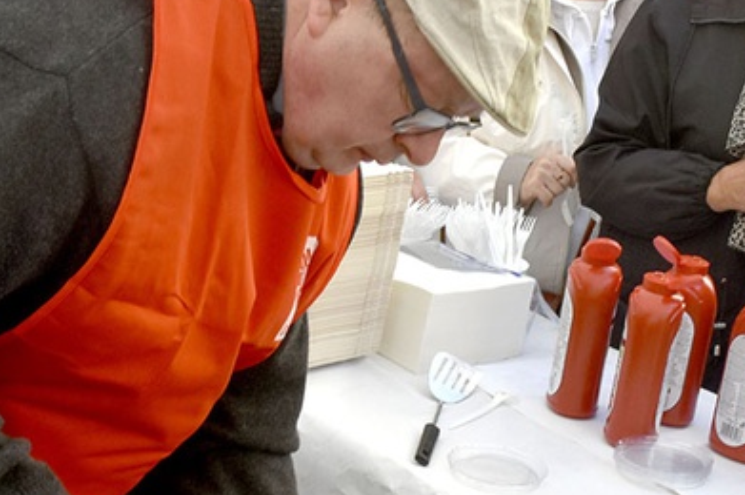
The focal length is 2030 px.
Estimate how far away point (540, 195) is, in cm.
329.5
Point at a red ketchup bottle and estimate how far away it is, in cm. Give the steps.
Position in the image: (688, 334)
Edge pixels: (683, 425), (692, 256)
Size in pixels = √((692 - 683)² + (425 - 256)²) = 169 px
True size ≈ 21.6 cm
Distance from the camera = focal length · true size / size in pixels = 2030 · 21.6 / 169 = 259.5 cm
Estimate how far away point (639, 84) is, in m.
3.125
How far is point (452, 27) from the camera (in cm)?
175.9
